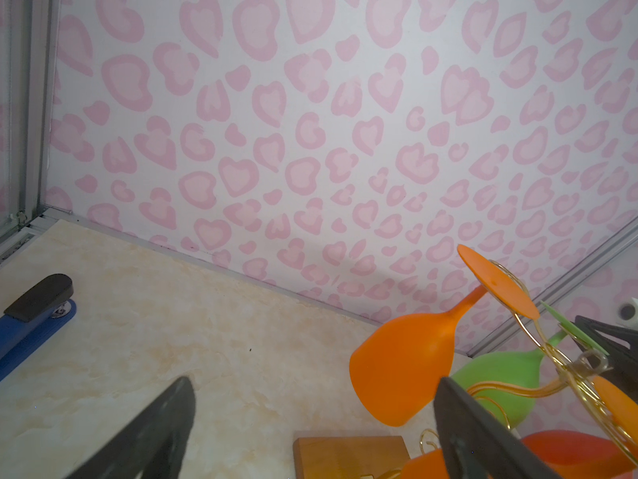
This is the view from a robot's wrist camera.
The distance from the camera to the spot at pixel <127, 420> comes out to 308 millimeters.
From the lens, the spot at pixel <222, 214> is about 532 millimeters away.
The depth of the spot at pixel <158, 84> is 403 millimeters.
